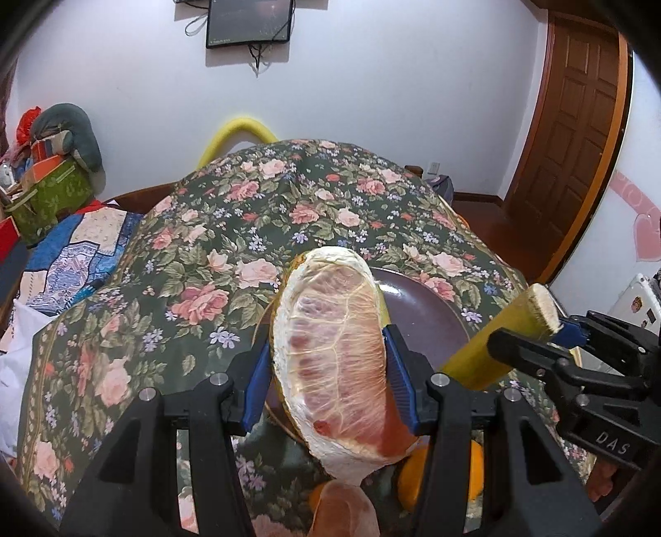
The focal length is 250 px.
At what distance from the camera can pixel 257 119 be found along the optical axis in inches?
44.29

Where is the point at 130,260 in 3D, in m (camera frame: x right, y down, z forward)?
(-0.357, -0.011, 0.349)

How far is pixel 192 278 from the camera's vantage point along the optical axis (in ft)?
0.854

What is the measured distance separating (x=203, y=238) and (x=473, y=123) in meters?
1.888

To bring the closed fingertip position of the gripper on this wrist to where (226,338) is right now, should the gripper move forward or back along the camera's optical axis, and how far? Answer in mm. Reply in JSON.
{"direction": "forward", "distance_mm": 75}

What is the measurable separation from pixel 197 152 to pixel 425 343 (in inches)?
55.22

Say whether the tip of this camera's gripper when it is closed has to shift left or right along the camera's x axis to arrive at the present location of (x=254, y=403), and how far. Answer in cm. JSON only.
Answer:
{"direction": "left", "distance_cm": 2.5}

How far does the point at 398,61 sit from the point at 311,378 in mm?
1568

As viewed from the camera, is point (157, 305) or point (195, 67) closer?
point (157, 305)

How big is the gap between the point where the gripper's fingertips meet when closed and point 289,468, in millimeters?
111

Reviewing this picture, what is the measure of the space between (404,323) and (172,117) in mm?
1405

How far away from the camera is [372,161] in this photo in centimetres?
55.9

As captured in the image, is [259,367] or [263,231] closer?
[259,367]

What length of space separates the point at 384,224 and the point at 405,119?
1.296 meters

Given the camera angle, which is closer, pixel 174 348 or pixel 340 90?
pixel 174 348

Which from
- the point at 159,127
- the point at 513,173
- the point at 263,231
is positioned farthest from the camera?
the point at 513,173

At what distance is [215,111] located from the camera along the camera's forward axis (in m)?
1.020

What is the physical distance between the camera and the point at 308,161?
498 mm

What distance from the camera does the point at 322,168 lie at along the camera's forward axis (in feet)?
1.627

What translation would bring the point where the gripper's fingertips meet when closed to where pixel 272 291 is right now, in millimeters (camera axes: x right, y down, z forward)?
(-63, -8, 137)

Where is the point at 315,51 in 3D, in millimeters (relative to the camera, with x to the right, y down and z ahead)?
(-77, -1080, 933)

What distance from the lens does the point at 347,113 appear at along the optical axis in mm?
1226

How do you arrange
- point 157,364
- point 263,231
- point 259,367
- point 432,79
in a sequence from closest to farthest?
point 259,367 → point 157,364 → point 263,231 → point 432,79

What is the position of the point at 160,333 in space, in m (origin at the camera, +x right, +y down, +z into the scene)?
(-0.161, 0.064, 0.194)

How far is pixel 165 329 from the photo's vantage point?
0.659 feet

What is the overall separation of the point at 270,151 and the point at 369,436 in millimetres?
543

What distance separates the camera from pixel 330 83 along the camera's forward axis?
3.538 feet
